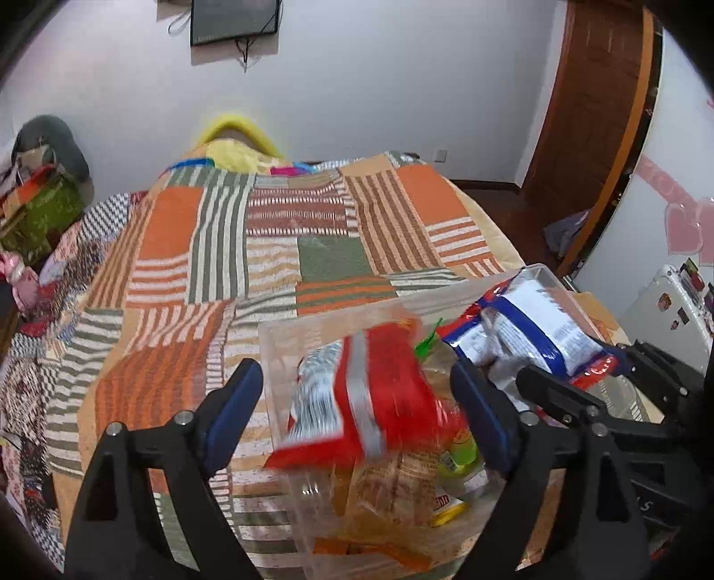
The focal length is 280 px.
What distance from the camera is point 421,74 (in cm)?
113.5

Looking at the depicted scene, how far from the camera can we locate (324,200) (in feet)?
1.62

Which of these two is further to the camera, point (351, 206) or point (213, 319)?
point (351, 206)

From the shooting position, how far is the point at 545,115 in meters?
1.39

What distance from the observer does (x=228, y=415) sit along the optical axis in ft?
0.25

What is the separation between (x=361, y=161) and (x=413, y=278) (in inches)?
15.40

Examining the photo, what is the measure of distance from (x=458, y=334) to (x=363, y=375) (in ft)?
0.23

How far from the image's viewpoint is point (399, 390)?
108 millimetres

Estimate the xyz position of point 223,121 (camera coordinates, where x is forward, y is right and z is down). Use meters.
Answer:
(1.034, -0.650, -0.816)

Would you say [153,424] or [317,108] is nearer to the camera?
[153,424]

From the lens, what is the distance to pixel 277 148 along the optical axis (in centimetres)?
125.6

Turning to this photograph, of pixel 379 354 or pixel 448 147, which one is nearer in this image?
pixel 379 354

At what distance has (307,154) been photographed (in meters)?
1.34

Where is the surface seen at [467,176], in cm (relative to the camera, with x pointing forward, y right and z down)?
(178.5, 81.6, -83.7)

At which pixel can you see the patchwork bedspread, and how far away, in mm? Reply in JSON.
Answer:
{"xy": [268, 250], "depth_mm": 414}

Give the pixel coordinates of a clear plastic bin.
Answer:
(285, 339)

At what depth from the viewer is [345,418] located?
0.11 meters

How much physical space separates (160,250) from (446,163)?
1.77 m

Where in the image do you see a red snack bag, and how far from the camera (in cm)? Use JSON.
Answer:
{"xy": [371, 402], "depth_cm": 10.7}

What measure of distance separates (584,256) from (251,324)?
141.7 cm

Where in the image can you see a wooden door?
(588, 102)
